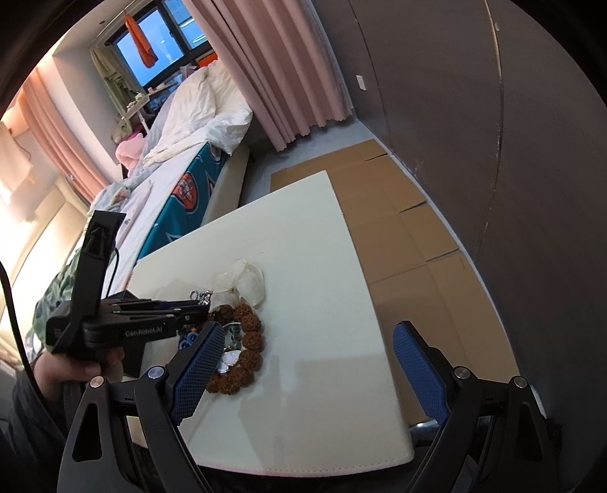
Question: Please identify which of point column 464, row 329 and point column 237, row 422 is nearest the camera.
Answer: point column 237, row 422

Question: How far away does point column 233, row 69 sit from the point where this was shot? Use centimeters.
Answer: 99.3

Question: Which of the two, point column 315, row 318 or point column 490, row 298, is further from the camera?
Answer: point column 490, row 298

